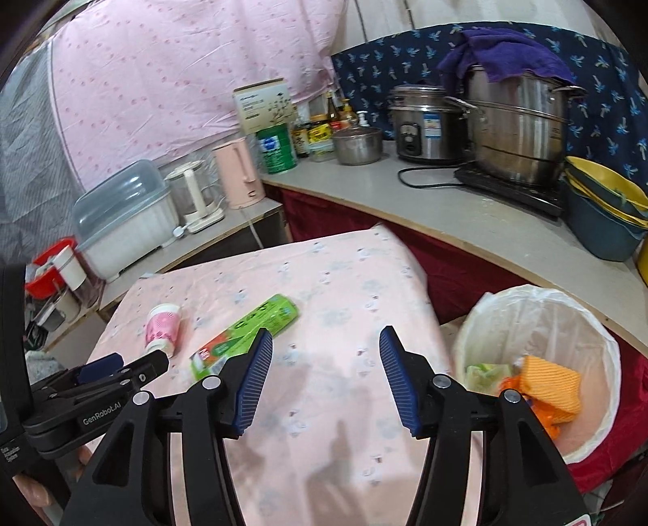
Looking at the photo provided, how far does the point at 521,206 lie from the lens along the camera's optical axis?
419 mm

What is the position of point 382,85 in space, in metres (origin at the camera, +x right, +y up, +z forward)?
(0.257, 0.841, 0.879)

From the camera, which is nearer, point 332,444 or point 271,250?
point 332,444

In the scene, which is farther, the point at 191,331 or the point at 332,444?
the point at 191,331

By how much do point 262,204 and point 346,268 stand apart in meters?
0.548

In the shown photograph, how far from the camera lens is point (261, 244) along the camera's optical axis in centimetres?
79.9

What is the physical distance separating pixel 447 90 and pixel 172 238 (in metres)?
0.933

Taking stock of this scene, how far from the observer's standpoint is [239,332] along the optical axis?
0.314m

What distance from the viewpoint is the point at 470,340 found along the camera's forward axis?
10.33 inches

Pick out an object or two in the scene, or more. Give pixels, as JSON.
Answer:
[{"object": "lined bin", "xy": [587, 323]}]

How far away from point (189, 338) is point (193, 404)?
350 mm

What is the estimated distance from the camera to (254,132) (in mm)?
818

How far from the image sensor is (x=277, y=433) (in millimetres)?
220

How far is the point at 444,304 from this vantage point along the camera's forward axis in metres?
0.621

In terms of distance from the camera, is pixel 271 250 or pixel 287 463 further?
pixel 271 250

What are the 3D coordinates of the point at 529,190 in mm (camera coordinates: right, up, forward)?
(437, 175, 386)

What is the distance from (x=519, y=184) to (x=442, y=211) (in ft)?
0.712

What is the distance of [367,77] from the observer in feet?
2.956
